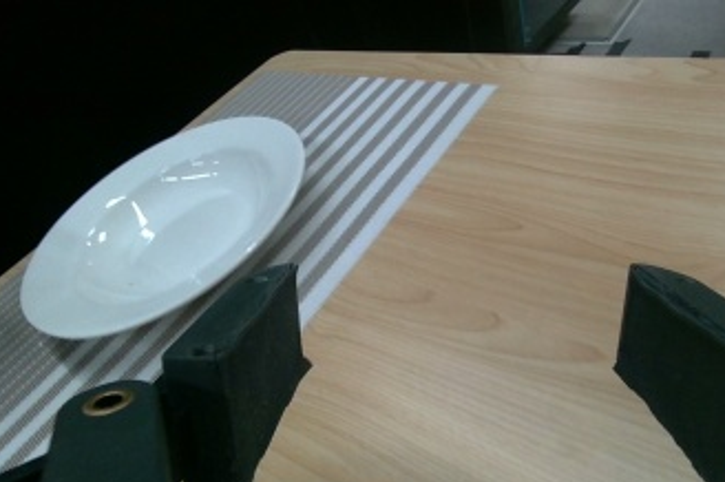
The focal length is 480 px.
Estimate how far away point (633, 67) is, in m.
0.347
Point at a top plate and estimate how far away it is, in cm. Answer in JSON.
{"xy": [175, 215], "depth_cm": 38.1}
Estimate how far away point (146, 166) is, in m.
0.391
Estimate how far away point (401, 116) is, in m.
0.392
